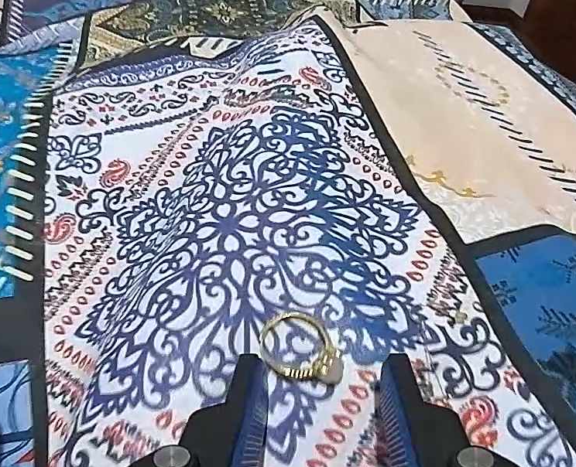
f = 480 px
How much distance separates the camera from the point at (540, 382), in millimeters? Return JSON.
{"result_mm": 125}

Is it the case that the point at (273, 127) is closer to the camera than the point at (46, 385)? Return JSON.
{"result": false}

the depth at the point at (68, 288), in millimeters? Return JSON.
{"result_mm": 179}

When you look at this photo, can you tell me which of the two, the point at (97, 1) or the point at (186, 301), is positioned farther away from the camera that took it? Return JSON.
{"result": "point at (97, 1)"}

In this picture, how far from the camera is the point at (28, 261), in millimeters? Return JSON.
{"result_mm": 184}

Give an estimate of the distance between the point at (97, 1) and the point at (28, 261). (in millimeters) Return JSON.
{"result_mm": 418}

